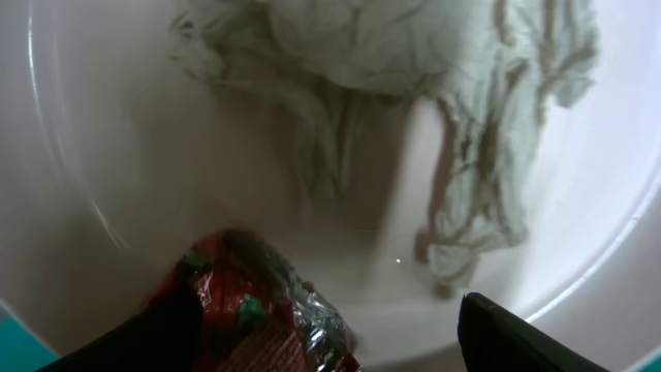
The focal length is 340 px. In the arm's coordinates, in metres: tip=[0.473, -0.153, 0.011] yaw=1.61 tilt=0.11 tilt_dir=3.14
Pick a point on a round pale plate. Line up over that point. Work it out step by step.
Round pale plate: pixel (148, 160)
Where the gripper would land: (328, 305)
Offset right in the image ≈ -0.044 m
Offset up in the image ≈ 0.042 m
Image right, in the arm's axes = (cos(yaw), sin(yaw)) = (cos(1.61), sin(1.61)) = (-0.039, 0.999)
Image up, in the arm's axes = (-sin(yaw), cos(yaw)) = (-0.999, -0.039)
Move = offset right · image right + offset up · image up = -0.044 · (-0.039, 0.999) + 0.042 · (-0.999, -0.039) = (-0.040, -0.046) m
Target = tip + move = (0.473, -0.153) + (-0.040, -0.046) = (0.433, -0.199) m
Distance to move = √((-0.040)² + (-0.046)²) = 0.061 m
Lined up before moving (within 0.02 m)? 0.061 ≥ 0.02, so no
